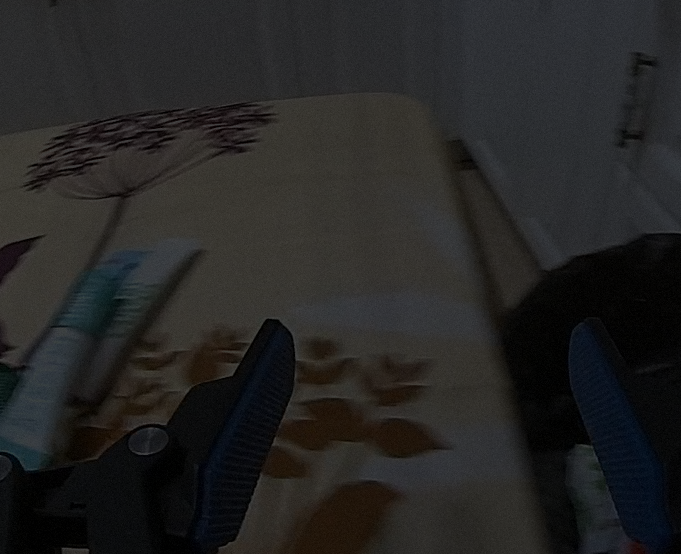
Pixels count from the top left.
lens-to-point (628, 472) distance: 7.7 centimeters
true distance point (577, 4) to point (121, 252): 63.4 centimeters
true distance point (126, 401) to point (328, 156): 17.0 centimeters
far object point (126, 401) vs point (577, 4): point (577, 4)
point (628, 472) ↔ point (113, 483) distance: 7.8 centimeters
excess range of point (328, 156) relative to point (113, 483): 22.7 centimeters
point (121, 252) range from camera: 26.0 centimeters
